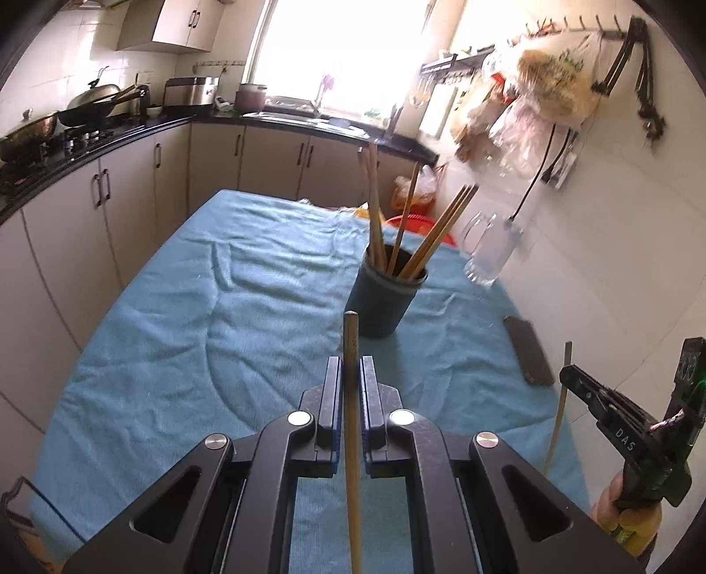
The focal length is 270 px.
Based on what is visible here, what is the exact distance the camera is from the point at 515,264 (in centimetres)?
70.1

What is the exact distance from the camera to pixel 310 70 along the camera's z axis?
1470mm

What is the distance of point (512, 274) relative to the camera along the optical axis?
27.76 inches

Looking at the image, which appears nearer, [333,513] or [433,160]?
[333,513]

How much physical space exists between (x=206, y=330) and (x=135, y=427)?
0.470 feet

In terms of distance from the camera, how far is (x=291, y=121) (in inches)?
50.63

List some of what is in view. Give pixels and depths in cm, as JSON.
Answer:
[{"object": "blue-clothed tabletop", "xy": [185, 309], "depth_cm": 29.4}, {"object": "dark green cylindrical holder", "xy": [385, 295], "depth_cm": 30.8}]

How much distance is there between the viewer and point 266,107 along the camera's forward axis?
1.537m

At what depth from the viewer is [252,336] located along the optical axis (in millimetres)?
301

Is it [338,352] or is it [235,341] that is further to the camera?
[338,352]

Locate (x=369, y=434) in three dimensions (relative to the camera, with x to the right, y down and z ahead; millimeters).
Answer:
(6, 44, 78)

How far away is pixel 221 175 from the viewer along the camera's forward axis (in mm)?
1371

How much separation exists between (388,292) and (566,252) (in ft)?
1.771

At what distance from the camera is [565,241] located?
51.5 centimetres

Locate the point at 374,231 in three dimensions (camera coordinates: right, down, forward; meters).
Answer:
(0.028, -0.074, 0.316)

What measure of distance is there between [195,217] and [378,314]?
39.5cm

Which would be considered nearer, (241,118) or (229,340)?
(229,340)

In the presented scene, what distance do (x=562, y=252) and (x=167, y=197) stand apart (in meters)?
1.745
